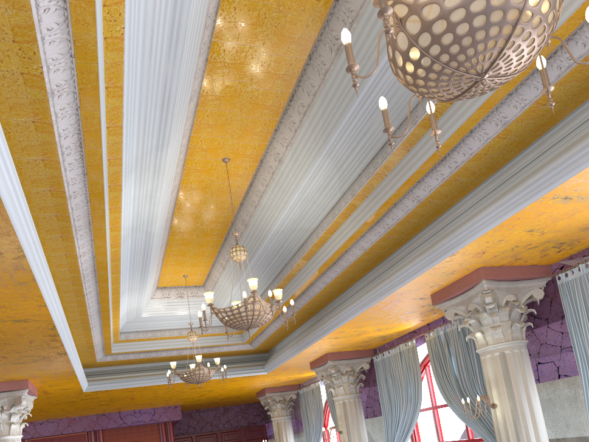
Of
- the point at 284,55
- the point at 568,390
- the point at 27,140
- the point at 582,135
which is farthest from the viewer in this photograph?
the point at 568,390

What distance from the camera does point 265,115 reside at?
5.92m

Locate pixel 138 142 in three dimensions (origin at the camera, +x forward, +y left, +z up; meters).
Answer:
(5.08, 1.41, 0.68)

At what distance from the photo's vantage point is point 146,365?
36.9ft

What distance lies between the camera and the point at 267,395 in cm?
1423

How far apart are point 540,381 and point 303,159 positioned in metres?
4.11

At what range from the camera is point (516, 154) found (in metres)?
5.04

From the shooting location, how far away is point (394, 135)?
5.27m

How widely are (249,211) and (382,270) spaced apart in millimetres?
2023

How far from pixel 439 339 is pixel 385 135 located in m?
4.24

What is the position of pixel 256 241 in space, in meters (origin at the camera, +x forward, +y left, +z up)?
(7.84, 0.55, -0.31)

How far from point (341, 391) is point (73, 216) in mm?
7084

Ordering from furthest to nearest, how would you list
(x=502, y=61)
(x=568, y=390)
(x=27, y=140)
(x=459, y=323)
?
(x=459, y=323) → (x=568, y=390) → (x=27, y=140) → (x=502, y=61)

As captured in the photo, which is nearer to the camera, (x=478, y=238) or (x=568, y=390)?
(x=478, y=238)

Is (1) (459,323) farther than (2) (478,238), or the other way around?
(1) (459,323)

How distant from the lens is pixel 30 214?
3.76m

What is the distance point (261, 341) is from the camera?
36.0 feet

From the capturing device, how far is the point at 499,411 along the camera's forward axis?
236 inches

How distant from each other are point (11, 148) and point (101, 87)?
753 millimetres

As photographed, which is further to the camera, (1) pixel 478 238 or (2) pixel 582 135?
(1) pixel 478 238

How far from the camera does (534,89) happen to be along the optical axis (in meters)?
4.23

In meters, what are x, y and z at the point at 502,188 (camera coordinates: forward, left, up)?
(5.09, -1.93, 0.28)

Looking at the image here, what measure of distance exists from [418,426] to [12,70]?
9126 mm
